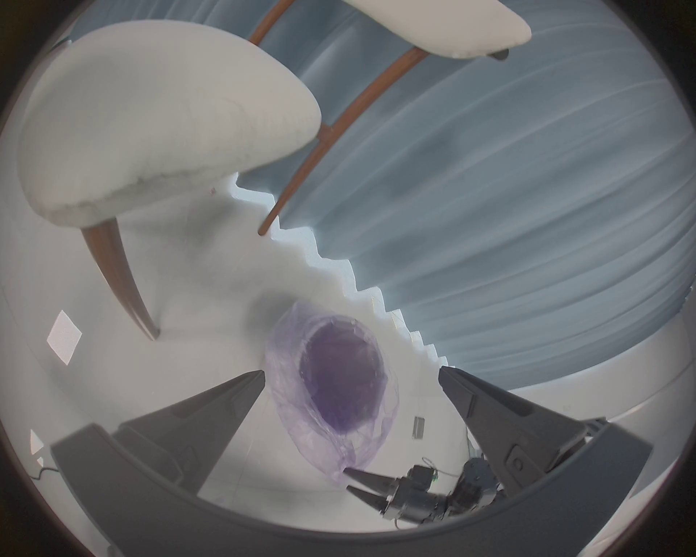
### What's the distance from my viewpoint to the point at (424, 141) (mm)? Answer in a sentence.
From where the picture was taken, the point at (424, 141) is about 385 millimeters away.

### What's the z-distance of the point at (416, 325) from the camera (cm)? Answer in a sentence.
The point at (416, 325) is at a depth of 90.6 centimeters.

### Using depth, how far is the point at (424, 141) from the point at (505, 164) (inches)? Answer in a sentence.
The distance separating the point at (424, 141) and the point at (505, 164) is roughly 8.7 inches.

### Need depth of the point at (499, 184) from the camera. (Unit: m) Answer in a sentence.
The point at (499, 184) lies at roughly 0.396 meters from the camera.

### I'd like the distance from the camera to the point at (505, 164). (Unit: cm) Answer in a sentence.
The point at (505, 164) lies at roughly 34.1 centimeters from the camera.

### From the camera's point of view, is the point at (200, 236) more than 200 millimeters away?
yep

